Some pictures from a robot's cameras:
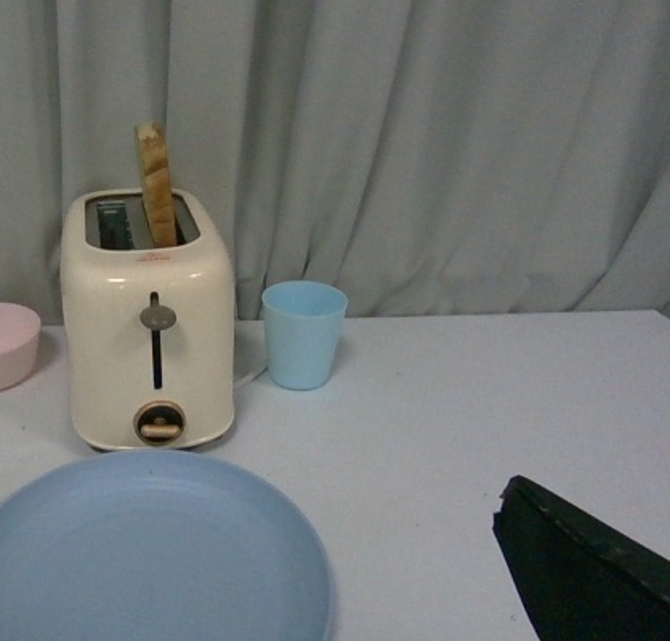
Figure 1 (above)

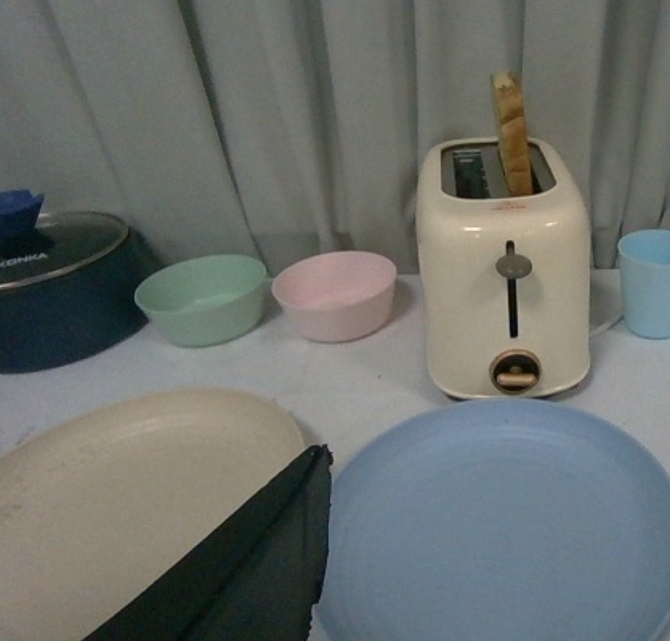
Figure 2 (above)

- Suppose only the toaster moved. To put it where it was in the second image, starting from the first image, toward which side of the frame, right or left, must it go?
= right
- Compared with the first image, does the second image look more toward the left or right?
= left
